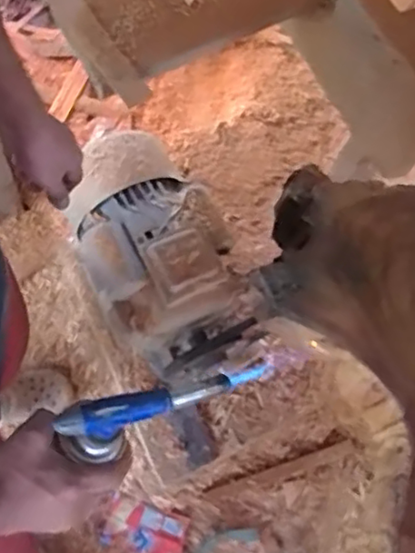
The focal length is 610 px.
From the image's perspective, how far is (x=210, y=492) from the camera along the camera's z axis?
1338mm

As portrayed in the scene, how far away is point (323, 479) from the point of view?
1376 mm

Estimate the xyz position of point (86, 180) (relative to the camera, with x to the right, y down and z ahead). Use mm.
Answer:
(-234, -187, 1167)

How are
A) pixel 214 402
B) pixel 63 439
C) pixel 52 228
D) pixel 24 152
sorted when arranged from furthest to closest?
pixel 52 228
pixel 214 402
pixel 24 152
pixel 63 439

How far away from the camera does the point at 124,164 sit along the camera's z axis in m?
1.187

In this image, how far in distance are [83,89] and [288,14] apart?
30.38 inches

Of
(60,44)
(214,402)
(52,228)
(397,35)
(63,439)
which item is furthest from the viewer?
(60,44)

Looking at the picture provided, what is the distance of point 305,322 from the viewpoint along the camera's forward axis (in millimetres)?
627

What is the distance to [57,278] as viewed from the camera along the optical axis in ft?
4.821

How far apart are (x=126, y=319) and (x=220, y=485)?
452 mm

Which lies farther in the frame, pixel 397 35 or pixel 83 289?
pixel 83 289

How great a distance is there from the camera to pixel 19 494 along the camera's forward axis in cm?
51.4

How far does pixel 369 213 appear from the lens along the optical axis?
2.224 ft

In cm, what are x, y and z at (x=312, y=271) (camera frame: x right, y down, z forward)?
(11.0, -0.5, 65.8)

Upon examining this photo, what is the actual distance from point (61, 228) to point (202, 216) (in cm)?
48.3

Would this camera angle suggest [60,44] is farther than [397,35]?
Yes

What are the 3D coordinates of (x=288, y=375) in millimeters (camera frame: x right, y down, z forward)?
(179, 221, 1402)

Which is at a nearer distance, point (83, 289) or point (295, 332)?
point (295, 332)

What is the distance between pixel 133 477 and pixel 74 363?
0.290 m

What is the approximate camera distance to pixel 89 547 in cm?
129.2

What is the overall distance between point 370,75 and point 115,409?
0.769m

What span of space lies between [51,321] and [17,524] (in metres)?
0.961

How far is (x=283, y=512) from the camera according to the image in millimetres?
1348
